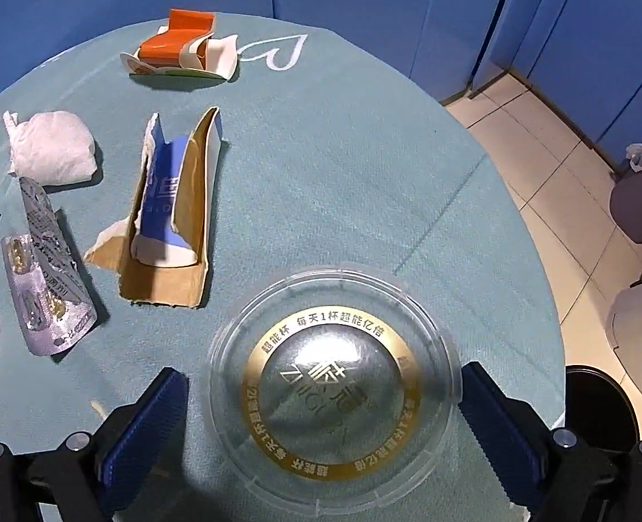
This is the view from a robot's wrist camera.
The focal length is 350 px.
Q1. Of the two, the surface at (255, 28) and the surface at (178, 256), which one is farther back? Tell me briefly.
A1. Looks like the surface at (255, 28).

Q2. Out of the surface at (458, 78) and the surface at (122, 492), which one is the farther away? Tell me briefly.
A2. That would be the surface at (458, 78).

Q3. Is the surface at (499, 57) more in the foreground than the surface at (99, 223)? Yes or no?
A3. no

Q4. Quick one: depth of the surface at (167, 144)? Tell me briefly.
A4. Looks like 14.9 centimeters.

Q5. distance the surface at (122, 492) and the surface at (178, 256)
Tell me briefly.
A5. Approximately 8.8 centimeters.

